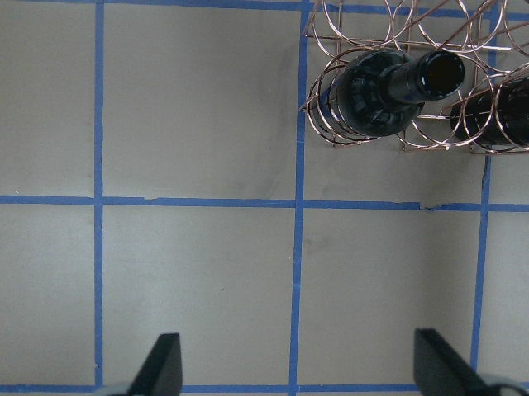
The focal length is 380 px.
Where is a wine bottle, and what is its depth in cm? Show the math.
Position in the image: (378, 94)
Endpoints: (365, 53), (414, 119)
Span in the image = √((414 − 365)² + (119 − 53)²) = 82 px
Real span ≈ 6.5 cm
Depth = focal length × real span / span in the image = 380 × 6.5 / 82 = 30.1 cm
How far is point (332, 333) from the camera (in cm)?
48.7
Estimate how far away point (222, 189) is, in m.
0.468
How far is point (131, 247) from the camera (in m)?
0.468
